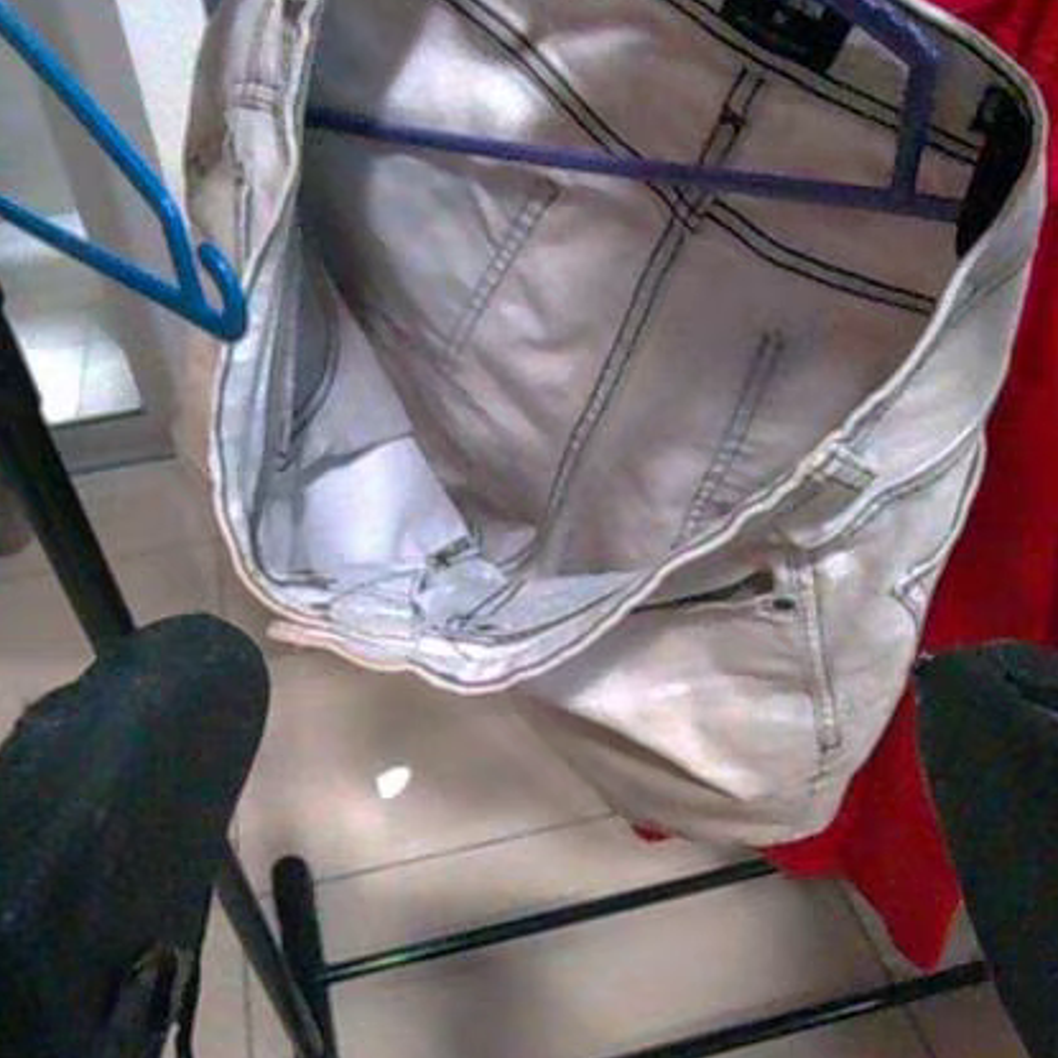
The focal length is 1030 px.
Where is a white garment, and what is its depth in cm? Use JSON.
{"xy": [615, 447], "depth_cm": 44.0}
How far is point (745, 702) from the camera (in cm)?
43.5
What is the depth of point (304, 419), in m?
0.46
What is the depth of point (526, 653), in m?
0.38
